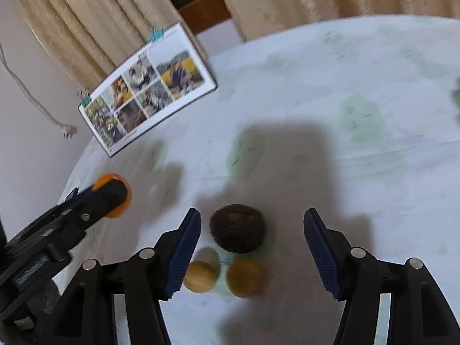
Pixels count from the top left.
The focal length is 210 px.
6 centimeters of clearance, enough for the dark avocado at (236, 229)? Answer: Yes
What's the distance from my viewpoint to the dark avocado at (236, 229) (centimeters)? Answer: 13.3 centimeters
